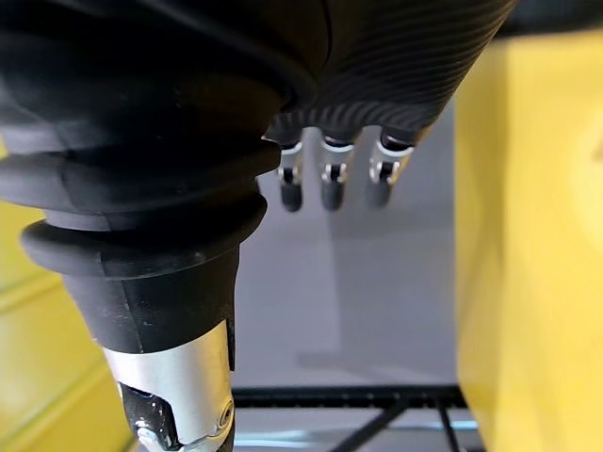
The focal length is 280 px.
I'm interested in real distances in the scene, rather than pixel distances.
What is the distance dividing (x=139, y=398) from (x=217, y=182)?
62 millimetres

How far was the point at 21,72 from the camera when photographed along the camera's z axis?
3.9 cm

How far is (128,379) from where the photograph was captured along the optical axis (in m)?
0.072

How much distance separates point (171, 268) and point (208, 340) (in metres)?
0.028

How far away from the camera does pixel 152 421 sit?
3.01 inches

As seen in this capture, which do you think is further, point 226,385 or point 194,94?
point 226,385

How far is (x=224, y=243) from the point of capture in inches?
2.40

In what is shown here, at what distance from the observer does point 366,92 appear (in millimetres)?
81

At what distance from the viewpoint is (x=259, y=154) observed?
0.061 m

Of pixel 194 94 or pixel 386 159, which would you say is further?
pixel 386 159

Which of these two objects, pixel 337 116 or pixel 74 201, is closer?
pixel 74 201

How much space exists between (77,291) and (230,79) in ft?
0.176

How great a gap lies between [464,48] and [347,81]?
2.8 centimetres

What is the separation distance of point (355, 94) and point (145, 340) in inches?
3.35

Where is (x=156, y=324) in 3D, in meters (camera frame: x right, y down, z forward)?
(-0.031, 0.020, 0.066)

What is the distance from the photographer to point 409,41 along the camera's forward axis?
2.49 inches

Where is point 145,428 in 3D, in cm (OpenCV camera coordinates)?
(-4.0, 5.1, 7.7)

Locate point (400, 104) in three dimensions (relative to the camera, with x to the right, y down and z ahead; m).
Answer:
(0.032, -0.040, 0.086)

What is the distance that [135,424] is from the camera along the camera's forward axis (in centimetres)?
7.8

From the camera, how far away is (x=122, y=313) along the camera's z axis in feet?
0.204

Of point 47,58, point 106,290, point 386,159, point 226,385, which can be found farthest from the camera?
point 386,159

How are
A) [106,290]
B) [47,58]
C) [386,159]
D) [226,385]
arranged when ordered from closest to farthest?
[47,58] → [106,290] → [226,385] → [386,159]
